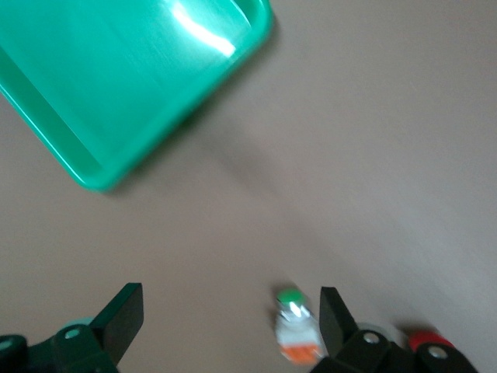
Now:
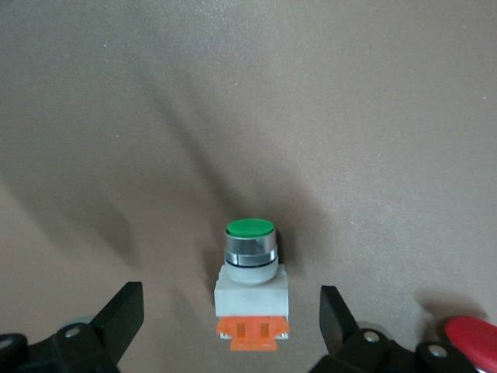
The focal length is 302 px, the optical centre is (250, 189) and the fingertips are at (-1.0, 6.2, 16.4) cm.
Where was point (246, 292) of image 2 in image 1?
[292, 330]
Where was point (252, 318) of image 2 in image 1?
[297, 343]
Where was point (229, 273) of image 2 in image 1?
[281, 320]
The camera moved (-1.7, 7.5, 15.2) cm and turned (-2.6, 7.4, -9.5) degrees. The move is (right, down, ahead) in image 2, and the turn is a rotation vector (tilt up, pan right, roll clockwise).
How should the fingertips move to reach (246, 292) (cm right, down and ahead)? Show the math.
Match in image 1: (292, 330)
Lens distortion: small
With the camera's turn undone = (292, 330) rotated by (2.6, -7.4, 9.5) degrees = (230, 315)
Disparity in y = 315 − 292 = 23 px
Pixels from centre = 315 − 189 = 126 px
Depth = (focal length × move down − pixels from centre × move ahead) / disparity = (302 × 7.5 − 126 × 15.2) / 23 = (2265 − 1915.2) / 23 = 349.8 / 23 = 15.2 cm
Right of the camera = (x − centre x) × depth / focal length = (246 − 250) × 15.2 / 302 = -0.2 cm
Down from the camera = (y − centre y) × depth / focal length = (292 − 189) × 15.2 / 302 = 5.2 cm
Offset = (right, down, depth) − fingertips = (-0.2, 5.2, 15.2) − (-1.0, 6.2, 16.4) = (0.8, -1.0, -1.2) cm
Between the fingers? maybe
